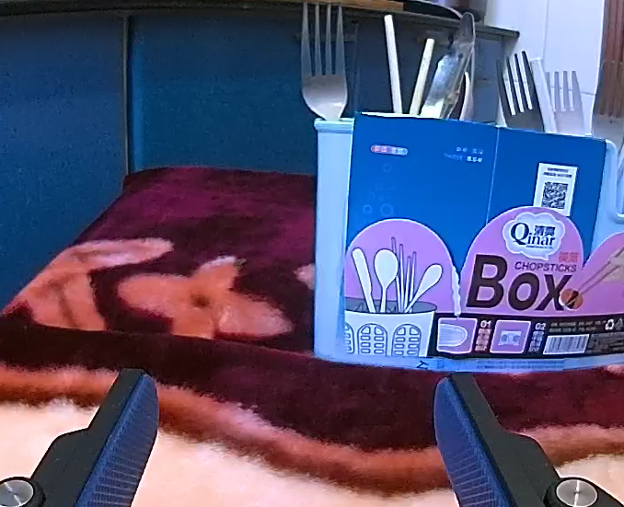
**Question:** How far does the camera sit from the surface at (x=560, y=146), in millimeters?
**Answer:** 239mm

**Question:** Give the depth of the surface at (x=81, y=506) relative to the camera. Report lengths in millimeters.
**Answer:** 75mm

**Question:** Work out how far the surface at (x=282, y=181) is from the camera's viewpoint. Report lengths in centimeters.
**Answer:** 54.7cm

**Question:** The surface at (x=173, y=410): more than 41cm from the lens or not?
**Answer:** no

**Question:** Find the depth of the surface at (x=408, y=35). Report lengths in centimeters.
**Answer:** 107.7cm

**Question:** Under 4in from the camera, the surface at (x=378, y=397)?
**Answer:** no

